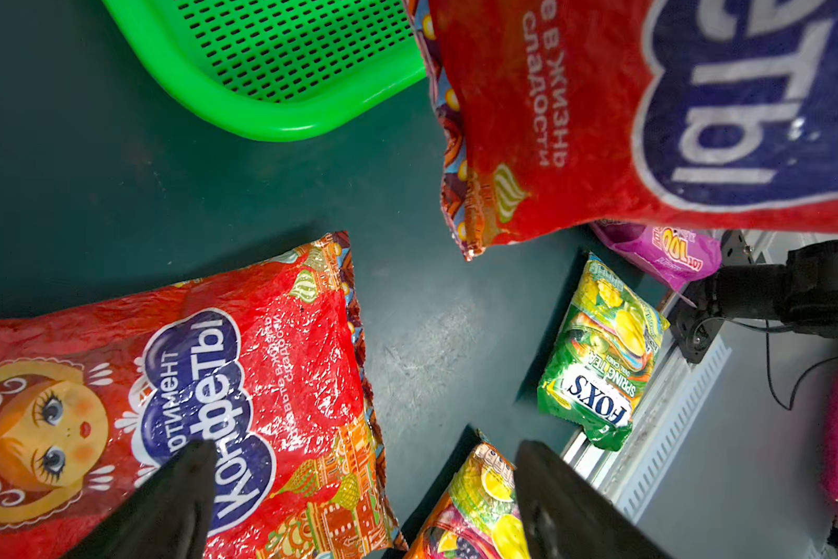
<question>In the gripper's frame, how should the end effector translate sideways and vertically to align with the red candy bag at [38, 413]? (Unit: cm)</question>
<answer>Left by 15.4 centimeters / down by 4.5 centimeters</answer>
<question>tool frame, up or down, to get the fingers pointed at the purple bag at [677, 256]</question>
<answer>Down</answer>
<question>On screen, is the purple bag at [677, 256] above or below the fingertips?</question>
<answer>Above</answer>
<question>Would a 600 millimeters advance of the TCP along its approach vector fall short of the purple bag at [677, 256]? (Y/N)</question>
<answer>N</answer>
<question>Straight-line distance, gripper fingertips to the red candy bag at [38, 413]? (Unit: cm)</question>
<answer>17.0 centimeters</answer>
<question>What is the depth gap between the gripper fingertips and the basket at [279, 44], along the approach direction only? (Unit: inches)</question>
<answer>9.6 inches</answer>
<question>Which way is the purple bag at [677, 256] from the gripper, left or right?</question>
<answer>Right</answer>
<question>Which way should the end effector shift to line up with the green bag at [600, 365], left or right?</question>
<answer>Right</answer>
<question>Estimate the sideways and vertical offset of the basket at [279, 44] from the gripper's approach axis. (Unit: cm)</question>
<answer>Left by 6.6 centimeters / up by 10.7 centimeters</answer>
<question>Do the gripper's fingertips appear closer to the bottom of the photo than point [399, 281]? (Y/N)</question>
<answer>Y</answer>
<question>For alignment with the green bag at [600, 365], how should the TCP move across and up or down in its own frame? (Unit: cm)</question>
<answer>Right by 22.4 centimeters / down by 14.6 centimeters</answer>
